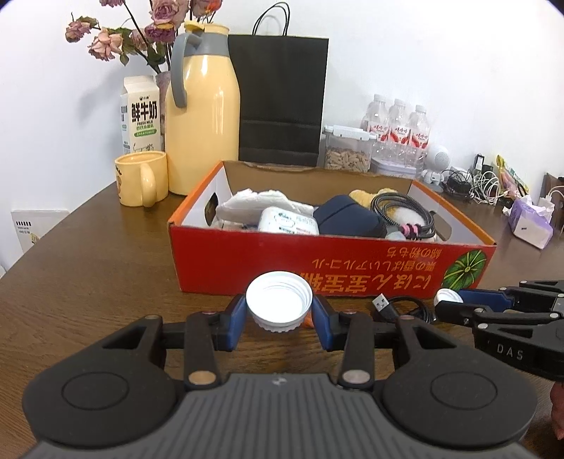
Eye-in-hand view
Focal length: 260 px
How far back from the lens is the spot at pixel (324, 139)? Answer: 0.582 metres or so.
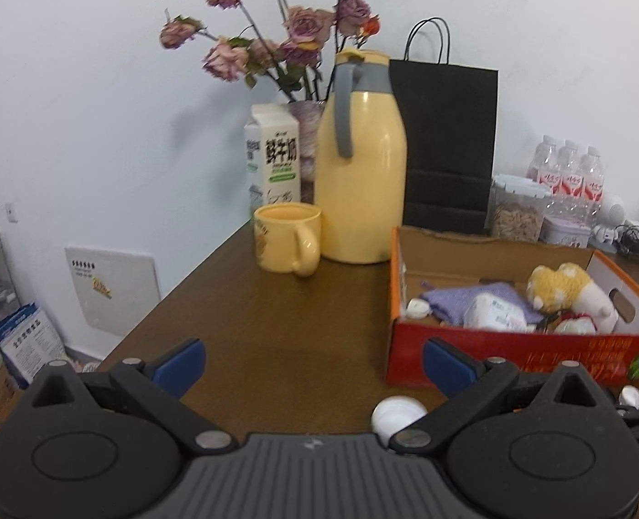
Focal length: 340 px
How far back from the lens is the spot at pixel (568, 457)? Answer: 0.044 metres or so.
